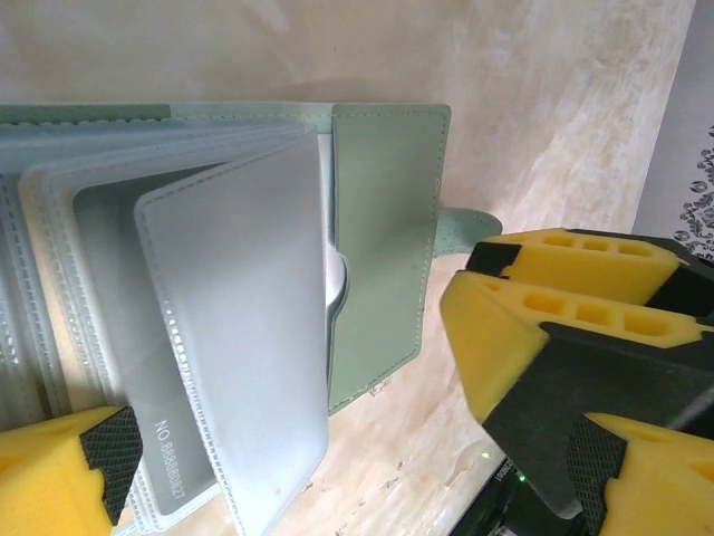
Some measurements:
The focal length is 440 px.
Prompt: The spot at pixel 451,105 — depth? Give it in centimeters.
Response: about 16.6 cm

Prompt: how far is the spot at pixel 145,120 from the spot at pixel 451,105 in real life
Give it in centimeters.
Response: about 11.6 cm

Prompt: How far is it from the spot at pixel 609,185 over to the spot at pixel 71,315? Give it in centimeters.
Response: about 40.3 cm

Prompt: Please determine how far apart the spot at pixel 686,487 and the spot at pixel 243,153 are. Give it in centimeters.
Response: about 9.4 cm

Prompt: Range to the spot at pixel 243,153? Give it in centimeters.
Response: about 9.2 cm

